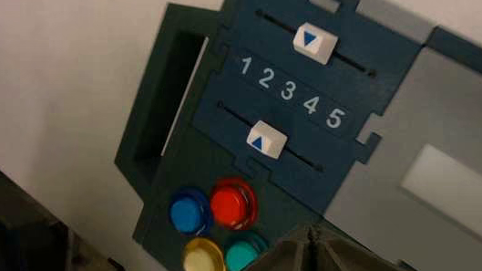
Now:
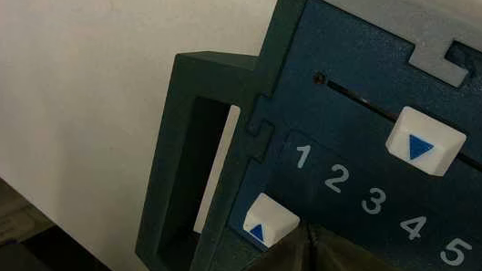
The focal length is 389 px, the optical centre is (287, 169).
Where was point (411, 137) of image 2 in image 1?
[305, 32]
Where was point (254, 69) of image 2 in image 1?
[220, 10]
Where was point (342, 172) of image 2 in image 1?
[269, 73]
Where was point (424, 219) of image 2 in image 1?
[317, 98]
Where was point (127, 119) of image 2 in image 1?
[110, 89]
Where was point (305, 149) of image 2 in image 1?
[248, 60]
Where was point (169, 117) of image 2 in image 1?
[157, 47]
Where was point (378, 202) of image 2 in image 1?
[291, 90]
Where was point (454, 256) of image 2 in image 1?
[334, 121]
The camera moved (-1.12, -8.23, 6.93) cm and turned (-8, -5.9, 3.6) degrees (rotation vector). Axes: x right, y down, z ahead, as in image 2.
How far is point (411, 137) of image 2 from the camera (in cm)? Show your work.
Match in image 1: (305, 32)
Lens distortion: small
Corrected for the turn = (305, 32) rotated by (8, 5.9, -3.6) degrees = (337, -37)
Shift in y = -37 − 137 = -174 px
Pixels from centre = -37 − 169 = -206 px
Depth = (focal length × move down − pixels from centre × move ahead) ÷ shift = (389 × (-8.23) − (-206) × 6.93) ÷ (-174) = (-3201.47 − (-1427.58)) ÷ (-174) = -1773.89 ÷ (-174) = 10.2 cm
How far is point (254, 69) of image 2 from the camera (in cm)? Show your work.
Match in image 1: (220, 10)
Lens distortion: small
Corrected for the turn = (220, 10) rotated by (8, 5.9, -3.6) degrees = (245, -51)
Shift in y = -51 − 69 = -120 px
Pixels from centre = -51 − 169 = -220 px
Depth = (focal length × move down − pixels from centre × move ahead) ÷ shift = (389 × (-8.23) − (-220) × 6.93) ÷ (-120) = (-3201.47 − (-1524.6)) ÷ (-120) = -1676.87 ÷ (-120) = 14.0 cm
